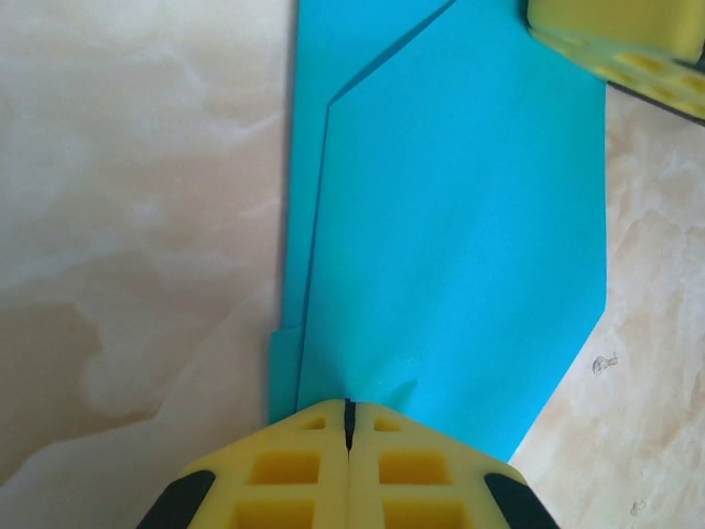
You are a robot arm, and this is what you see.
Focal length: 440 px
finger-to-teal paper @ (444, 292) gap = 0.038 m.
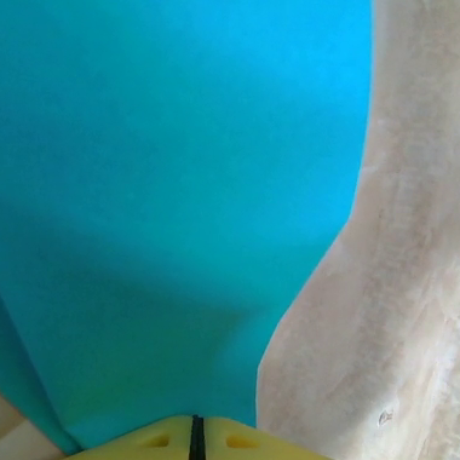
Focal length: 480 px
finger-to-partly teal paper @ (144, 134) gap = 0.059 m.
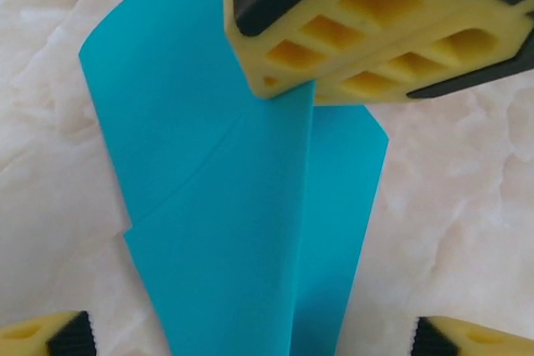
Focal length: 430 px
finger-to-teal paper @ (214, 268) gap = 0.035 m.
